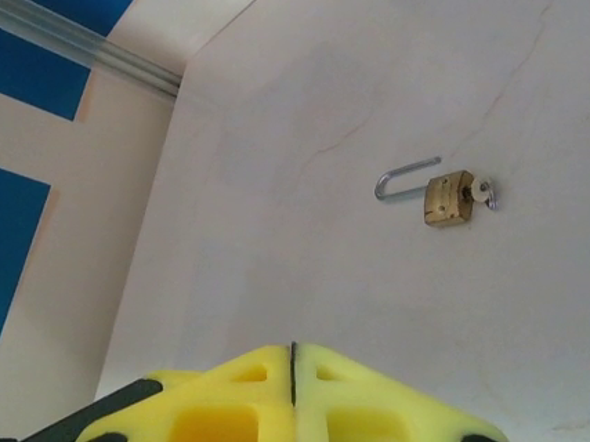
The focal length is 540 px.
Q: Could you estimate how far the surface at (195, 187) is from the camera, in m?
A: approximately 0.674 m
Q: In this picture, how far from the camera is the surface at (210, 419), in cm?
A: approximately 7.4 cm
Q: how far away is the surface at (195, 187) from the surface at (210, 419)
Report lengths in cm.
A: approximately 61.5 cm
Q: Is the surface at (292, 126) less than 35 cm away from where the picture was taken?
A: no
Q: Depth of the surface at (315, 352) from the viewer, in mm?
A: approximately 90 mm
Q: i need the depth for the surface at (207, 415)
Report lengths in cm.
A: approximately 7.3 cm
